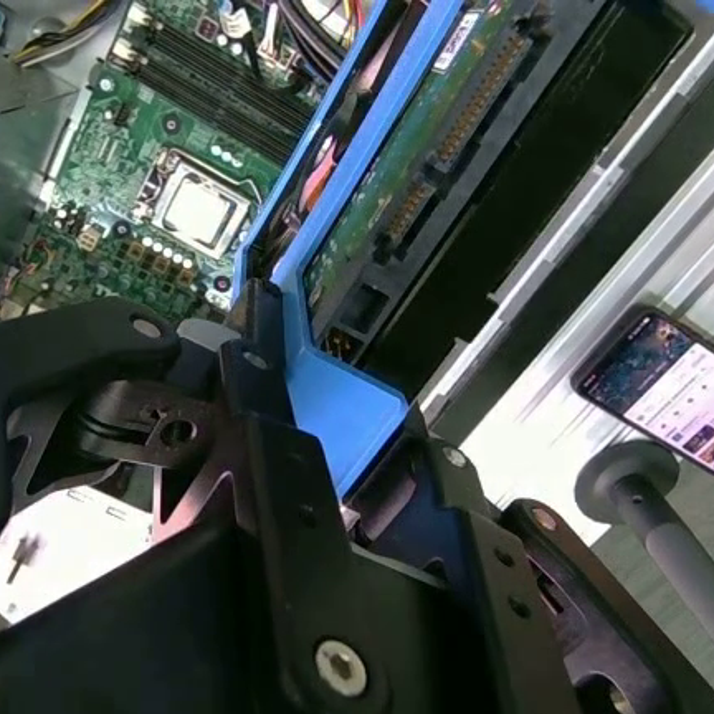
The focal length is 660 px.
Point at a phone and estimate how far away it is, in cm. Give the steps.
Location: (663, 380)
Edges: (654, 438), (713, 349)
Size in the image = √((713 − 654)² + (438 − 349)²) = 107 px
True size ≈ 7.8 cm
Distance = focal length × true size ÷ size in the image = 660 × 7.8 ÷ 107 = 48.1 cm
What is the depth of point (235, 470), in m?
0.091
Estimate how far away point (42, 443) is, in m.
0.096
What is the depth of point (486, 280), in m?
0.132
